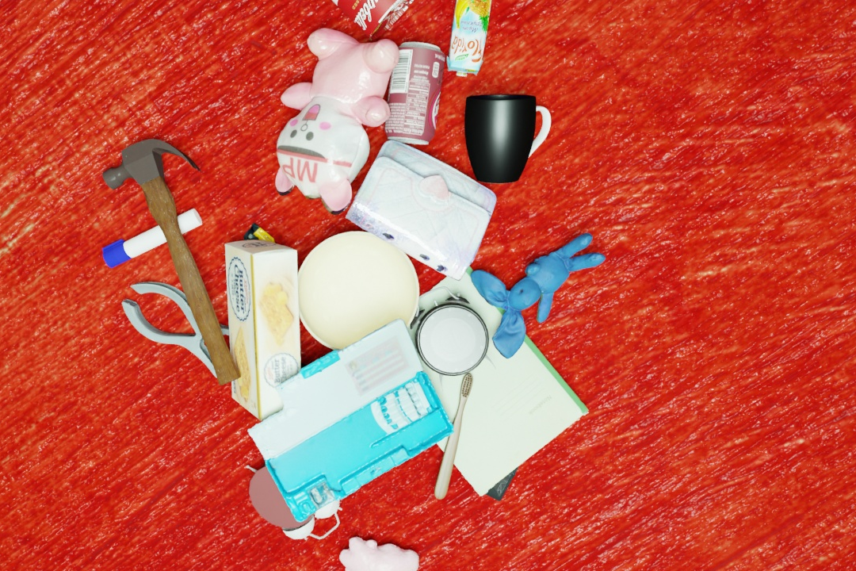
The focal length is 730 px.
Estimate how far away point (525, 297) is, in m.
0.874
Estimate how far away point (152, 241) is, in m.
0.935
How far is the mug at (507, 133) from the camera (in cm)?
89.3
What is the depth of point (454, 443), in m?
0.928
